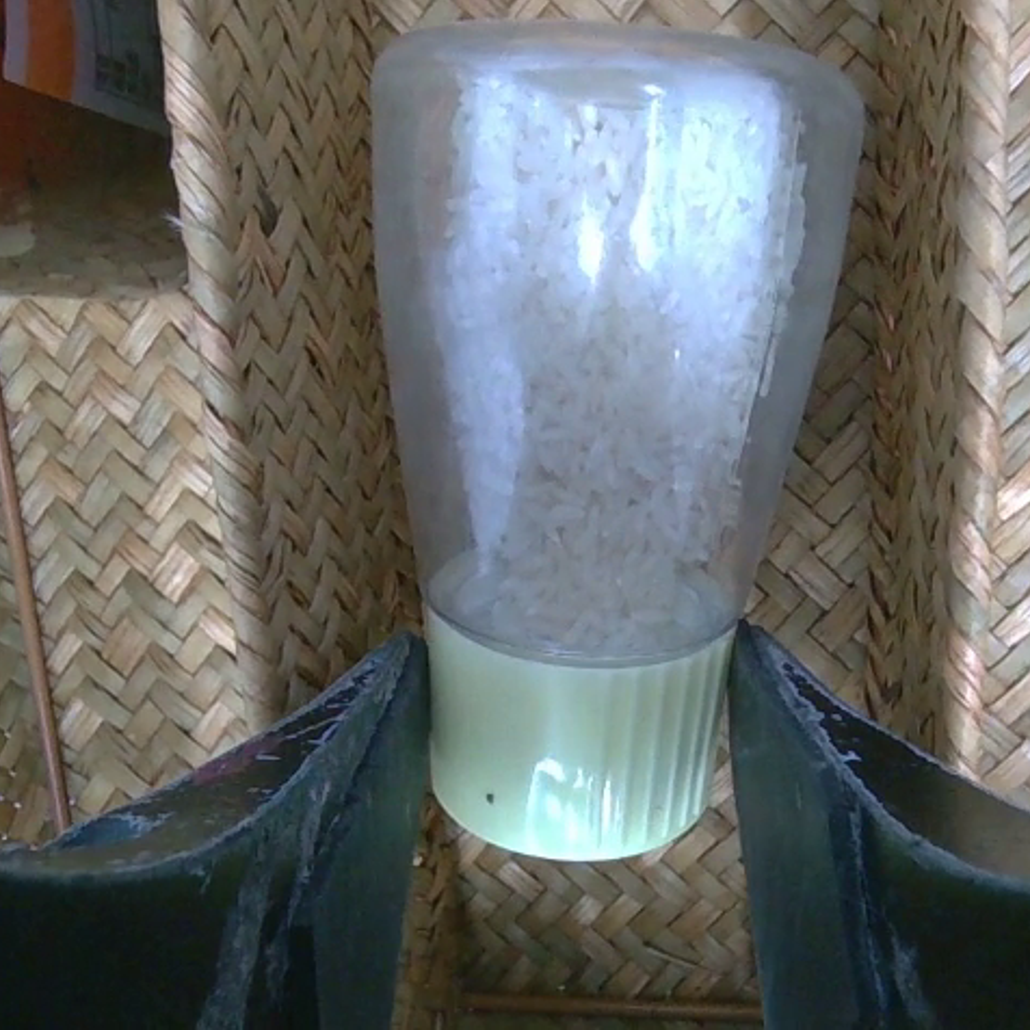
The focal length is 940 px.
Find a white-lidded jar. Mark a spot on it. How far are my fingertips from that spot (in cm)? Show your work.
Where the fingertips would meet: pixel (583, 646), depth ≈ 14.9 cm
White-lidded jar: pixel (617, 163), depth ≈ 9.8 cm
Ahead = object depth - fingertip depth = 9.8 - 14.9 = -5.1 cm
Right of the fingertips ≈ 0.5 cm
Down from the fingertips ≈ -5.8 cm
Straight-line distance = sqrt(ahead^2 + right^2 + down^2) = sqrt((-5.1)^2 + 0.5^2 + (-5.8)^2) = 7.7 cm
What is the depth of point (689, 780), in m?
0.134
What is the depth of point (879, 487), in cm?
15.7
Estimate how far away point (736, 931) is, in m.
0.183
